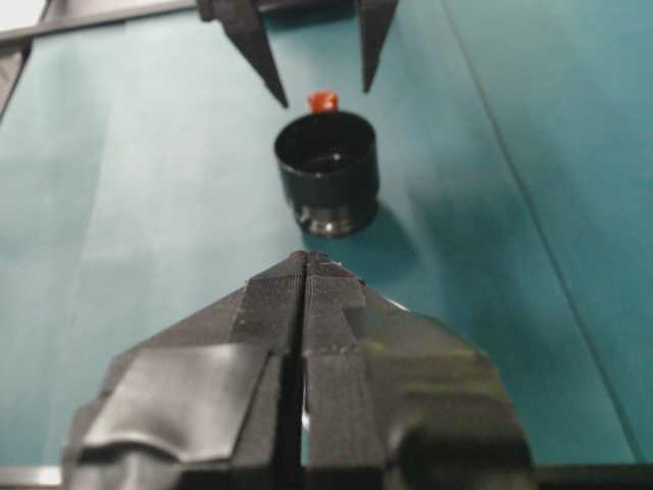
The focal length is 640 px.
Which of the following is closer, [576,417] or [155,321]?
[576,417]

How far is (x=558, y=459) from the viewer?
1.140ft

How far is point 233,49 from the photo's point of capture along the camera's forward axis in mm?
660

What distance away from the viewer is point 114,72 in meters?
0.660

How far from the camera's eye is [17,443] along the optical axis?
1.301 feet

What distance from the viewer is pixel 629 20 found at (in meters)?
0.605

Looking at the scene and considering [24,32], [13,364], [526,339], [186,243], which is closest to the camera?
[526,339]

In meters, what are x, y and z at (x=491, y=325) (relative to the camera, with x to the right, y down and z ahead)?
(0.097, 0.032, 0.407)

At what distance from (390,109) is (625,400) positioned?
31.8 centimetres

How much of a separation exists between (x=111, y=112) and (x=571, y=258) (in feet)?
1.457

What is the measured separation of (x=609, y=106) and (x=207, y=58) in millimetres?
391

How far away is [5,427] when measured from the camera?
40.5 cm

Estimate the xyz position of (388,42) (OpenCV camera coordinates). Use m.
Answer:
(0.048, -0.231, 0.630)

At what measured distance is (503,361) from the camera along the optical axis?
1.277 feet

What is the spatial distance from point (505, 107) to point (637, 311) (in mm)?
225

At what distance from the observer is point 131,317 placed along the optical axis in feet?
1.476

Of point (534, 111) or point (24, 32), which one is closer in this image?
point (534, 111)

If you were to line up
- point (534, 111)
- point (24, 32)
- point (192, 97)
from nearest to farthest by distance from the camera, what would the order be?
point (534, 111) → point (192, 97) → point (24, 32)

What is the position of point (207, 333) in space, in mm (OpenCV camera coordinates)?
(-16, 7, 77)

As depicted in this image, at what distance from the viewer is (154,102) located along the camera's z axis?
61.6 cm

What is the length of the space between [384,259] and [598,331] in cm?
14.9

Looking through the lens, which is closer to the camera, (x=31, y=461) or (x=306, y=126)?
(x=31, y=461)

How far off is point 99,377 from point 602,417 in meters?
0.314
